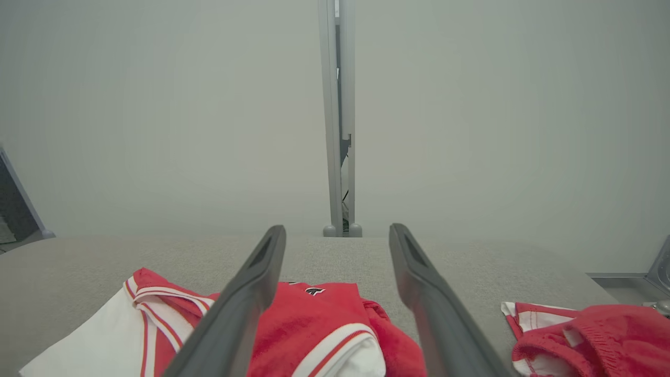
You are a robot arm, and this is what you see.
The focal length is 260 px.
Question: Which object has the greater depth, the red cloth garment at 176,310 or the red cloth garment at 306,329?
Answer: The red cloth garment at 176,310.

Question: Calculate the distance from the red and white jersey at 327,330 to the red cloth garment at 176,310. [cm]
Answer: 18.2 centimetres.

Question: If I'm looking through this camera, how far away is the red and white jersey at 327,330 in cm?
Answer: 19.1 centimetres.

